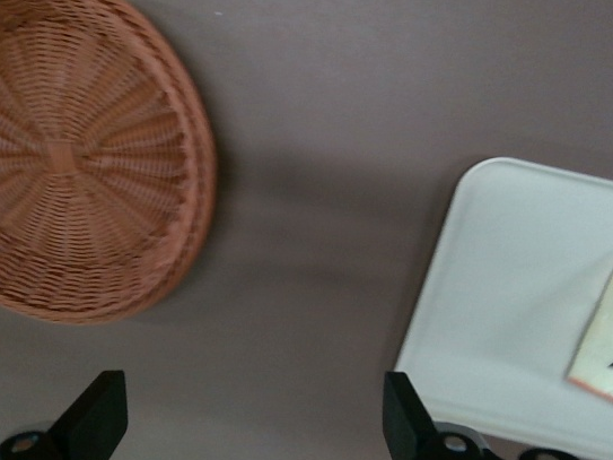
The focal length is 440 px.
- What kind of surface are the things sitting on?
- A plain, greyish flat surface
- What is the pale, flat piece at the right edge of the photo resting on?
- It is resting on a white tray with rounded corners.
- How far are the basket @ 62,141 and pixel 73,120 from each other? (in meters)
- 0.023 metres
- I want to know how far pixel 446,302 is from the camera. (in meters)
- 0.412 metres
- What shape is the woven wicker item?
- The woven wicker item is round.
- Estimate depth: pixel 569,26. (in meters)
- 0.340 metres
- From the camera, how far is the basket @ 62,141? (in meters)
- 0.382 metres
